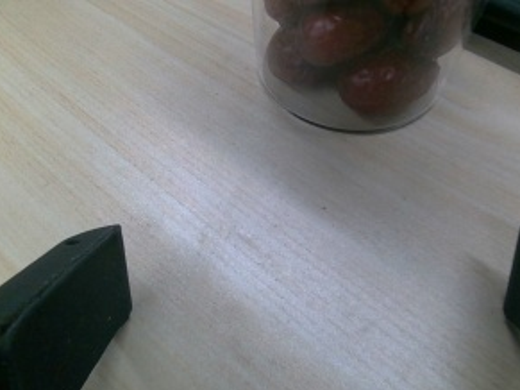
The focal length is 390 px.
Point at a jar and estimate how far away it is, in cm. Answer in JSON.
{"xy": [356, 56], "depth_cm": 9.9}
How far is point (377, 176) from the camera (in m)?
0.114
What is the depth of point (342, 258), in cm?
10.3
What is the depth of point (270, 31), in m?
0.106
